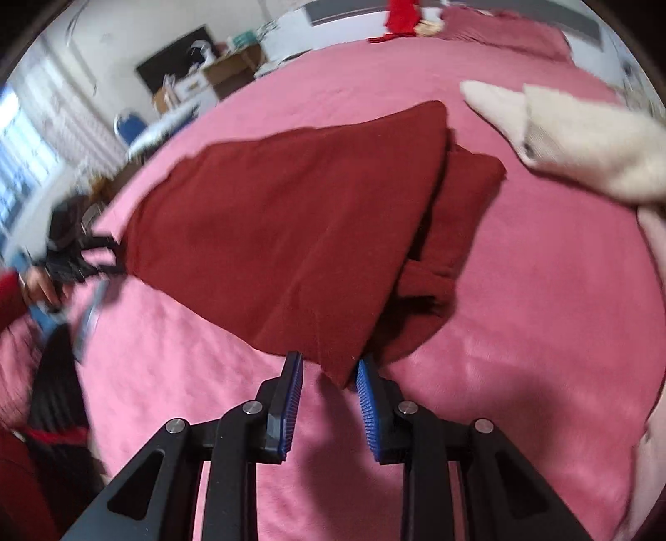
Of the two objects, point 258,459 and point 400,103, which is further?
point 400,103

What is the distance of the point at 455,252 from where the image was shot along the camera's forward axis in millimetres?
135

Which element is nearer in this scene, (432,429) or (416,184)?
(432,429)

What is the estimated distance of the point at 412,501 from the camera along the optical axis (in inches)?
1.60

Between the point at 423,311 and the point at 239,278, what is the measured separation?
0.414ft

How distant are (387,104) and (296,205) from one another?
0.771 ft

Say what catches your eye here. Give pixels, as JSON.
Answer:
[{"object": "cream garment", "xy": [583, 137]}]

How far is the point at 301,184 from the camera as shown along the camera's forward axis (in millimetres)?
200

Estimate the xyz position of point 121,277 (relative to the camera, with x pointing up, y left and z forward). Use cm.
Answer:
(1.9, 28.6, 27.7)

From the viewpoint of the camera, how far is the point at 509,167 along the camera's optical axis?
15.8cm

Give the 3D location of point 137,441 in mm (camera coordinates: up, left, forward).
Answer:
(-122, 153, 140)

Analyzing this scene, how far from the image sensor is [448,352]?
11.5cm

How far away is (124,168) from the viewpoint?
1345mm

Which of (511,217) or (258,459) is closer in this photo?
(258,459)

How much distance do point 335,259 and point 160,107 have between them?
7.458ft

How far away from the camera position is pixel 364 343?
0.117m

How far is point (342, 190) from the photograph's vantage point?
6.95 inches

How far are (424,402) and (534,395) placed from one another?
0.058m
